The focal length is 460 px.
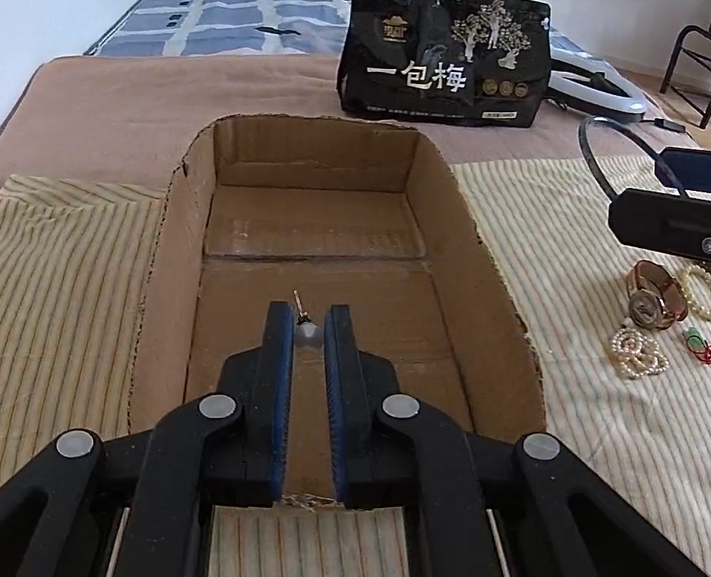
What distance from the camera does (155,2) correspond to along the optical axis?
75.9 centimetres

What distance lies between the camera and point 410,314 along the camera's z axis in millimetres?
289

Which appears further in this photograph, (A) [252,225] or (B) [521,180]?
(B) [521,180]

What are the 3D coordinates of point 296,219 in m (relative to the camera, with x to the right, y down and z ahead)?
(-0.043, -0.050, 0.329)

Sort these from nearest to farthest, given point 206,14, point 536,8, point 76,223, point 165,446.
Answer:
1. point 165,446
2. point 76,223
3. point 536,8
4. point 206,14

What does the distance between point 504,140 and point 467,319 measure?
287 mm

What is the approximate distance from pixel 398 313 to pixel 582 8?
2011 mm

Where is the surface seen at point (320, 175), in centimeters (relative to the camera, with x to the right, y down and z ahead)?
(-2.7, -8.8, 35.0)

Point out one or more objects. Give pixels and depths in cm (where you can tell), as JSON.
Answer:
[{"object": "striped cloth", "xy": [637, 439], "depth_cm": 24.5}, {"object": "small red-green charm", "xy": [700, 344]}]

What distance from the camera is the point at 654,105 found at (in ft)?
2.126

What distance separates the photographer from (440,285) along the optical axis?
301 millimetres

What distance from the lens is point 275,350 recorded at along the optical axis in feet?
0.315

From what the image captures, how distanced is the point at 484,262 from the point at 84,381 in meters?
0.235

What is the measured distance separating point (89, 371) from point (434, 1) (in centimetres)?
44.7

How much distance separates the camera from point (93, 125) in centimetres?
38.8

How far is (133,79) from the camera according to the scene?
0.457 m

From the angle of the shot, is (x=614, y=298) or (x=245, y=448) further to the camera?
(x=614, y=298)

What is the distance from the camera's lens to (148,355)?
0.617 feet
